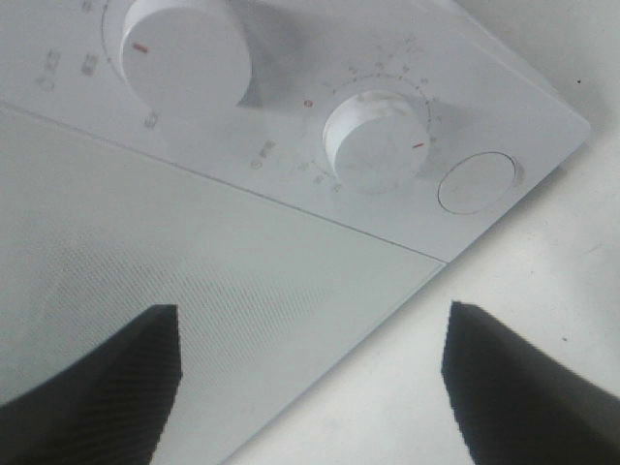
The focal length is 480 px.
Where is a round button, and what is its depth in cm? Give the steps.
Location: (477, 183)
Edge pixels: (444, 207), (510, 158)
Size in pixels = sqrt((510 - 444)^2 + (207 - 158)^2) = 82 px
Actual size ≈ 3.5 cm
Depth = focal length * actual size / size in pixels = 480 * 3.5 / 82 = 20.5 cm
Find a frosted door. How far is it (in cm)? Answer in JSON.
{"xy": [146, 263], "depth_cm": 21.6}
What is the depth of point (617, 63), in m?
0.23
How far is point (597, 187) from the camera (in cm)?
22.0
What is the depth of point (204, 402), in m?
0.31
